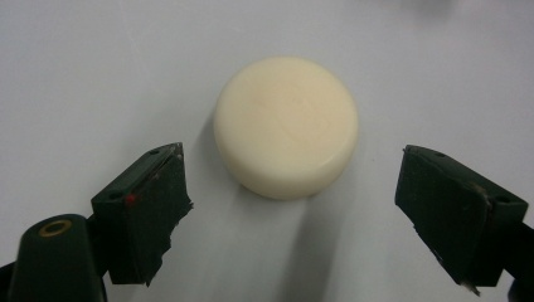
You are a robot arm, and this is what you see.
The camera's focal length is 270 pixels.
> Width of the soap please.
About 6.2 cm
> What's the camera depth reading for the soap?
About 11.8 cm
